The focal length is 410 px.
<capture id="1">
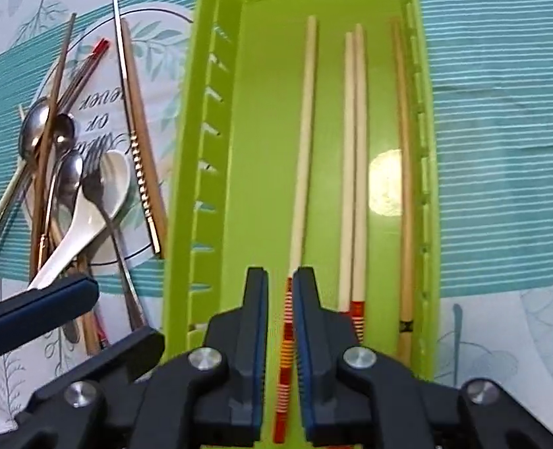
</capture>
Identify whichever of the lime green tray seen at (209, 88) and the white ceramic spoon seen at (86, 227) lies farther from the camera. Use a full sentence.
Between the lime green tray seen at (209, 88) and the white ceramic spoon seen at (86, 227), the one lying at greater depth is the white ceramic spoon.

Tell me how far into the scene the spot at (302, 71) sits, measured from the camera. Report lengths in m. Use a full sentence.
The camera sees the spot at (302, 71) at a depth of 0.217 m.

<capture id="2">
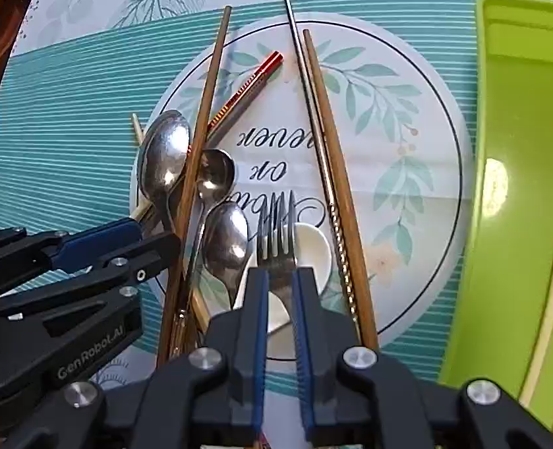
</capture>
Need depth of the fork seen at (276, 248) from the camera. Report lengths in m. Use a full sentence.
The fork seen at (276, 248) is at a depth of 0.199 m.

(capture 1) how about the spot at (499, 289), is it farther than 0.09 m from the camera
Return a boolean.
True

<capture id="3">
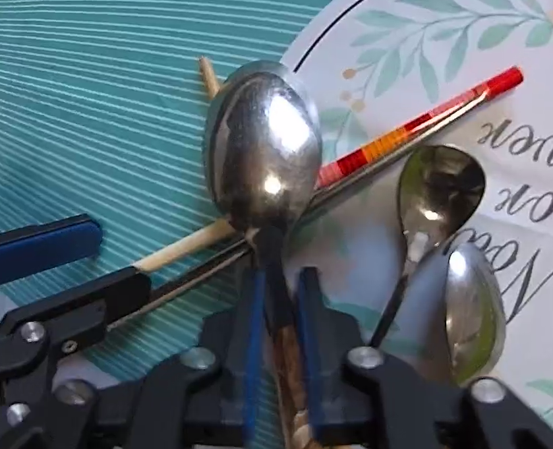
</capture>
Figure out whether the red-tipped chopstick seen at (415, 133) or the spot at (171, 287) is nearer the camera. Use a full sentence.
Between the spot at (171, 287) and the red-tipped chopstick seen at (415, 133), the lens is nearest to the red-tipped chopstick seen at (415, 133).

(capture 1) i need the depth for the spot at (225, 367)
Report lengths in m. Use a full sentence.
By my estimate, the spot at (225, 367) is 0.083 m from the camera.

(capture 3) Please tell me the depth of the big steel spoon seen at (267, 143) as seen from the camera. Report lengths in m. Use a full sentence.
In camera coordinates, the big steel spoon seen at (267, 143) has a depth of 0.110 m.

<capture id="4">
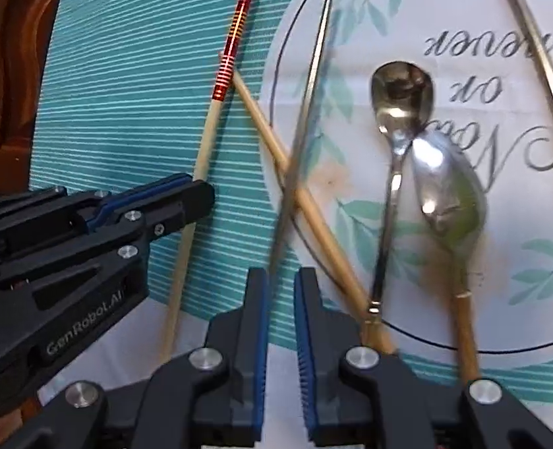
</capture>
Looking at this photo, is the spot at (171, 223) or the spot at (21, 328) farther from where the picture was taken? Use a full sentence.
Between the spot at (171, 223) and the spot at (21, 328), the one lying at greater depth is the spot at (171, 223).

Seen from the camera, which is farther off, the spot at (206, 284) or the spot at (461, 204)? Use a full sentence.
Comparing the spot at (206, 284) with the spot at (461, 204), the object at greater depth is the spot at (206, 284).

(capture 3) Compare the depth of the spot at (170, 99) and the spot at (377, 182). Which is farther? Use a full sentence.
Ranking the spot at (170, 99) and the spot at (377, 182) by depth, the farther comes out as the spot at (170, 99).

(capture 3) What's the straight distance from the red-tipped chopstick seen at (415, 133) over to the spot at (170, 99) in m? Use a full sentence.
The spot at (170, 99) lies at a distance from the red-tipped chopstick seen at (415, 133) of about 0.094 m.

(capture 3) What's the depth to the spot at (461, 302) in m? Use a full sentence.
From the lens, the spot at (461, 302) is about 0.111 m away.

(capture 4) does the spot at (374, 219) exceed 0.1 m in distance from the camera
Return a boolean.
True

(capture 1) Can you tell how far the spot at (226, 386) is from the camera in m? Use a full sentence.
The camera's distance to the spot at (226, 386) comes out to 0.081 m.

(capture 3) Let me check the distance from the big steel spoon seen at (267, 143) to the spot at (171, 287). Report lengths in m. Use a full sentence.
Taking depth into account, the big steel spoon seen at (267, 143) and the spot at (171, 287) are 0.066 m apart.

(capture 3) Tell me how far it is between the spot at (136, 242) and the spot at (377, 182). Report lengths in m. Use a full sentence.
The distance of the spot at (136, 242) from the spot at (377, 182) is about 0.095 m.

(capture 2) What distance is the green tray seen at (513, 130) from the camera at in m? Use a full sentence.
The range from the camera to the green tray seen at (513, 130) is 0.171 m.

